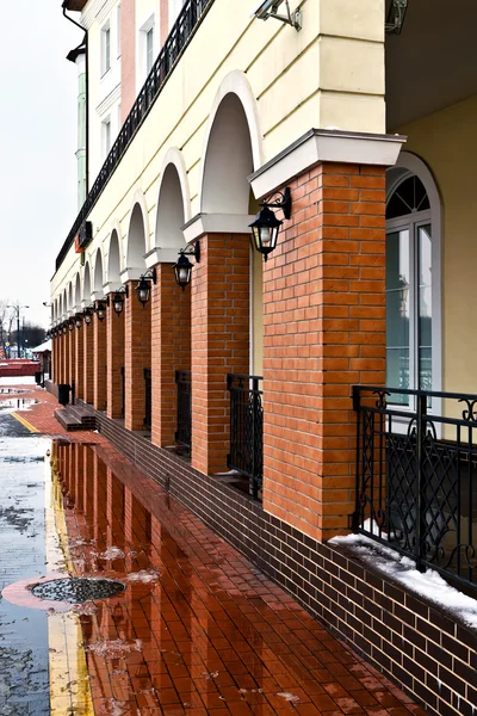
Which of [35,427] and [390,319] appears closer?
[390,319]

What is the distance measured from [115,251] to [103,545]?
34.5 ft

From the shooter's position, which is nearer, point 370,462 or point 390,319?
point 370,462

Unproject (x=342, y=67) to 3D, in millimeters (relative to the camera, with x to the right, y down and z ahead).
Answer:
(674, -1876, 5363)

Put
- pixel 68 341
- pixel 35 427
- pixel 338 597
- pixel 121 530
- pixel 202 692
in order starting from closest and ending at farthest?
1. pixel 202 692
2. pixel 338 597
3. pixel 121 530
4. pixel 35 427
5. pixel 68 341

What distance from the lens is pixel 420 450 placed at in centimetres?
454

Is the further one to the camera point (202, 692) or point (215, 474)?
point (215, 474)

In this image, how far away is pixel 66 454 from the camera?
15.8 meters

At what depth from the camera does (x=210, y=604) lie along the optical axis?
595 centimetres

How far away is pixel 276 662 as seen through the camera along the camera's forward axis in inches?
190

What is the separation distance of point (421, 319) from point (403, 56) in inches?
133

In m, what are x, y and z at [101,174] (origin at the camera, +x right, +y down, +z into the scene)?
(-3.25, -4.35, 19.73)

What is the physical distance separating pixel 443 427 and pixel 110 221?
35.0 ft

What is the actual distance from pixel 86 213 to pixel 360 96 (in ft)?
64.0

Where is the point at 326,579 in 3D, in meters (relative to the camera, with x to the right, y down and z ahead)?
(0.57, 1.43, 5.36)

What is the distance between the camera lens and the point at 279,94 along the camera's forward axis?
20.3 feet

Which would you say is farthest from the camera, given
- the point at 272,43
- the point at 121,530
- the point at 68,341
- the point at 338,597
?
the point at 68,341

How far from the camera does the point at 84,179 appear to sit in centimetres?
3234

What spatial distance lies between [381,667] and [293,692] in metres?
0.56

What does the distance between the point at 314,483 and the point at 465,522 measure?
50.1 inches

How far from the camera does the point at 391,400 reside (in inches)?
412

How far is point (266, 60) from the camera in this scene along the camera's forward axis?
6.52 metres

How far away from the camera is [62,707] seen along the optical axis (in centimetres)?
423
